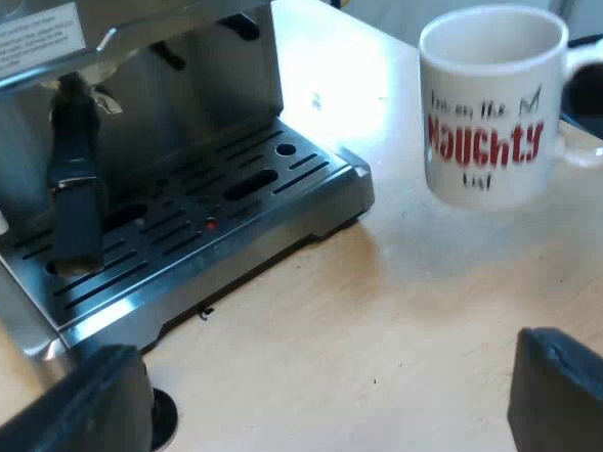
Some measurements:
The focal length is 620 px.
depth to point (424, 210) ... 59.9 cm
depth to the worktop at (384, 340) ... 48.4 cm
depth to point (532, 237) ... 57.6 cm
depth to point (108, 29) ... 33.0 cm
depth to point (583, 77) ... 34.2 cm
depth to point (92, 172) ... 31.3 cm
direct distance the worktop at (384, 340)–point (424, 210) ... 16.5 cm
